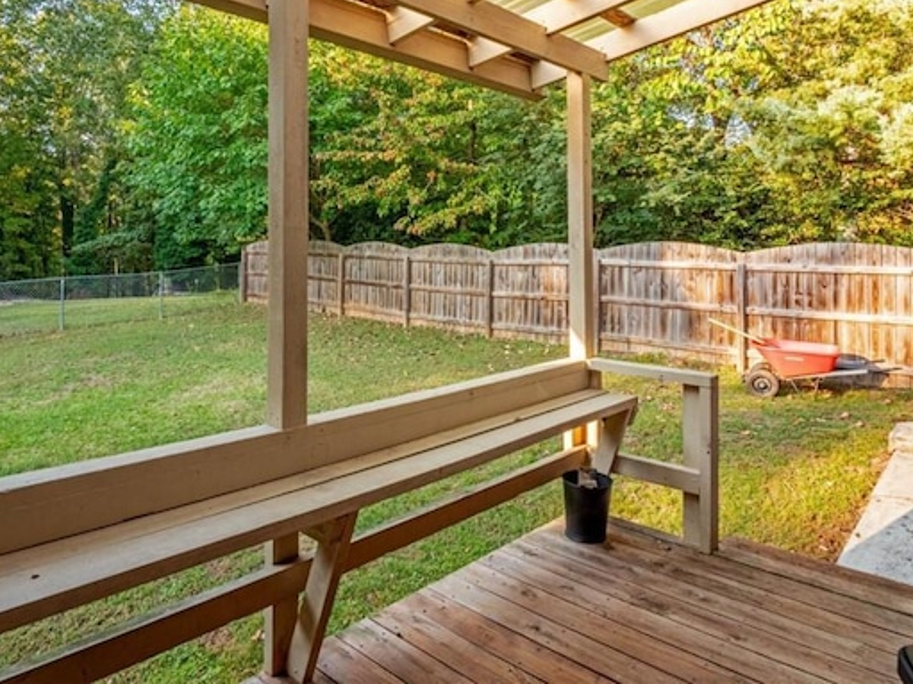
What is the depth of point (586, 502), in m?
2.439
